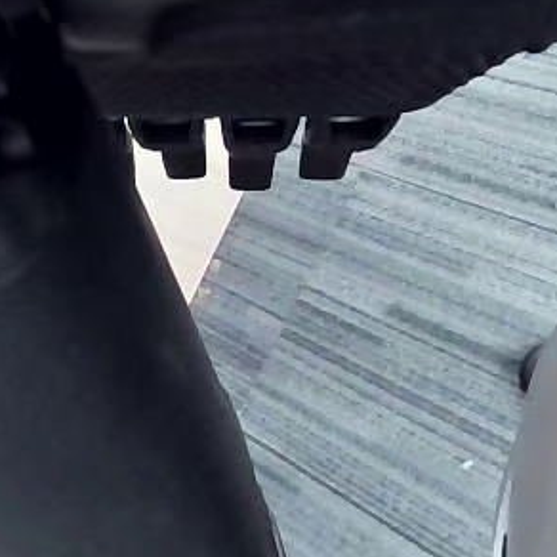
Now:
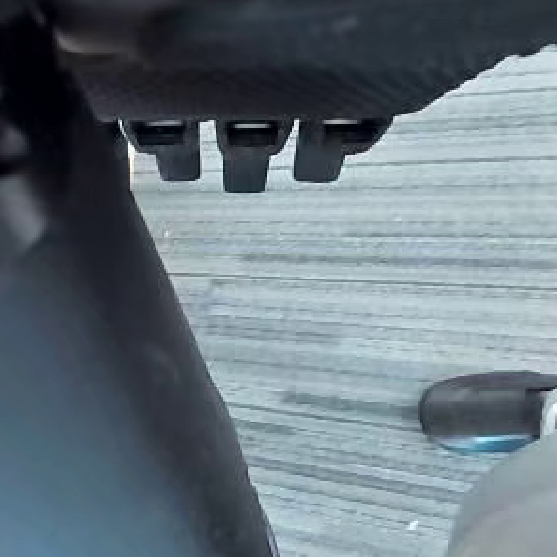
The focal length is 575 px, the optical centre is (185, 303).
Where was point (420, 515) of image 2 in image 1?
[477, 458]
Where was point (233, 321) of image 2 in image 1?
[367, 220]
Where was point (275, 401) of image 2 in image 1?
[378, 310]
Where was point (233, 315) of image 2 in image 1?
[369, 215]
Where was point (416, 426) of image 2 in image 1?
[513, 379]
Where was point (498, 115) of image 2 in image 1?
out of view
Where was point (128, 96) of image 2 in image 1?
on the gripper
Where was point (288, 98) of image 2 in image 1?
on the gripper
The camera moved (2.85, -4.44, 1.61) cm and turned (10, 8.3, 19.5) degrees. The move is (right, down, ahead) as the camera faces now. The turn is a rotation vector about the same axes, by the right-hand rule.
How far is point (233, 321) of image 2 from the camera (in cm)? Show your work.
Same point in image 1: (367, 220)
Lens distortion: small
With the camera's turn undone = (367, 220) rotated by (-10, -8.3, -19.5) degrees = (258, 281)
Shift in y = 281 − 321 = -40 px
Pixels from centre = 281 − 303 = -22 px
Depth = (focal length × move down − pixels from centre × move ahead) / shift = (575 × (-4.44) − (-22) × 1.61) / (-40) = (-2553 − (-35.42)) / (-40) = -2517.58 / (-40) = 62.9 cm
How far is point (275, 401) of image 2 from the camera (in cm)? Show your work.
Same point in image 1: (378, 310)
Lens distortion: small
With the camera's turn undone = (378, 310) rotated by (-10, -8.3, -19.5) degrees = (300, 358)
Shift in y = 358 − 401 = -43 px
Pixels from centre = 358 − 303 = 55 px
Depth = (focal length × move down − pixels from centre × move ahead) / shift = (575 × (-4.44) − 55 × 1.61) / (-43) = (-2553 − 88.55) / (-43) = -2641.55 / (-43) = 61.4 cm
